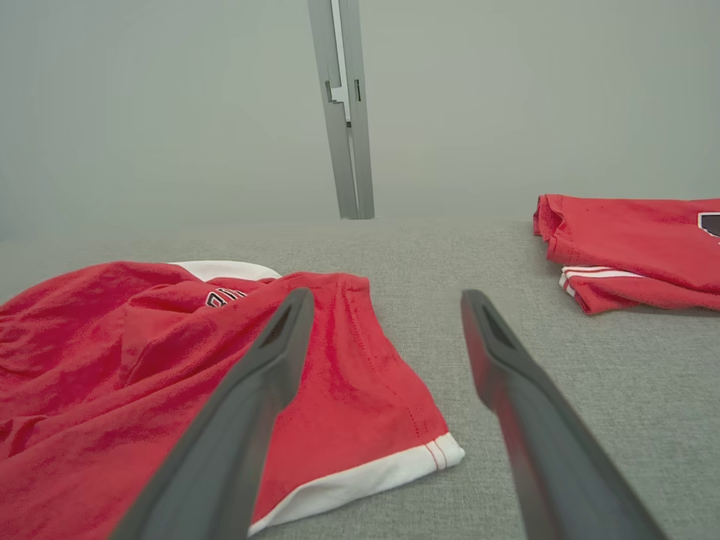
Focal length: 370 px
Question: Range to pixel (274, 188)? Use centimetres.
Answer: I'd estimate 78.0cm.

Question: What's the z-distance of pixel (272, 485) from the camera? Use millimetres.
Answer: Maybe 178mm.

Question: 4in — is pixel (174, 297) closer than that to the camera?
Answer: no

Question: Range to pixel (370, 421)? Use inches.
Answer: Depth: 7.8in.

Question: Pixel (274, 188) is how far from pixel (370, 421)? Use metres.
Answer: About 0.660m apart.

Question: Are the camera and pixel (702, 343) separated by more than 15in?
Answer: no

